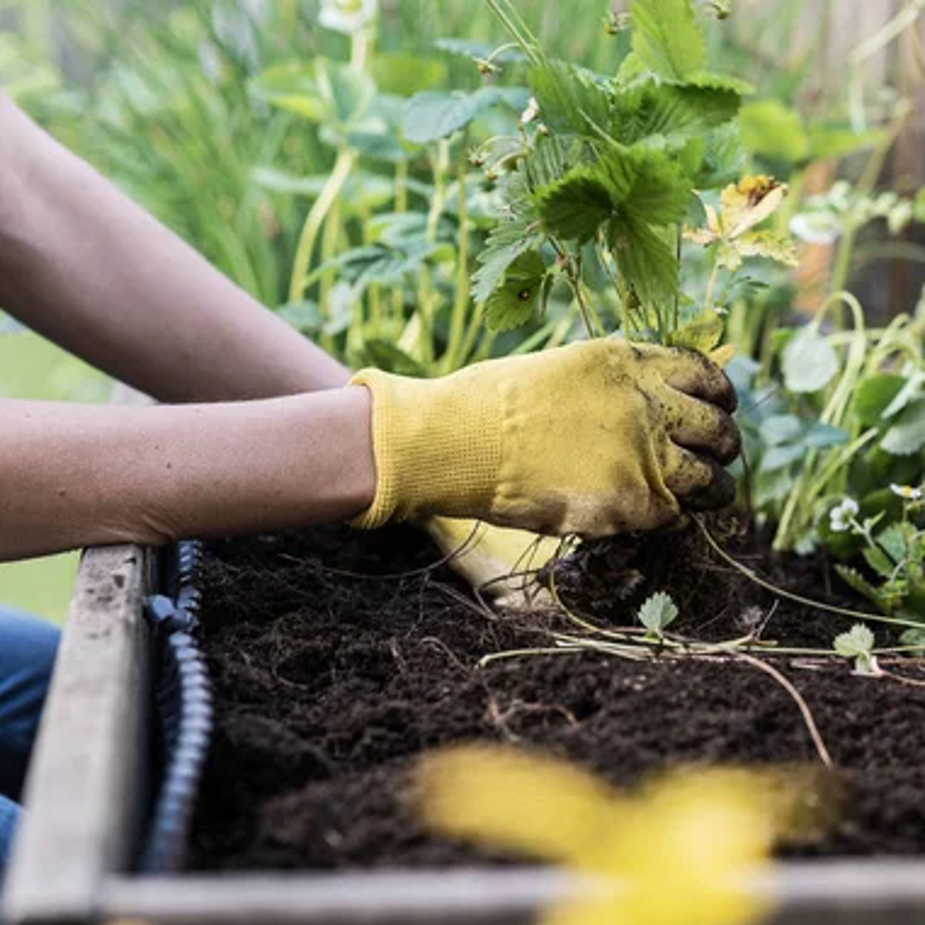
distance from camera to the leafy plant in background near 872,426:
162 centimeters
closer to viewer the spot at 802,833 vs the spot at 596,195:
The spot at 802,833
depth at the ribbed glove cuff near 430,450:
133 centimeters
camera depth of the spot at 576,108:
132 centimeters
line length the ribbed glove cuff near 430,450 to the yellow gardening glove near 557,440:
7 centimeters
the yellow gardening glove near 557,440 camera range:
134 centimeters
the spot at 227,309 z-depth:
157 centimeters
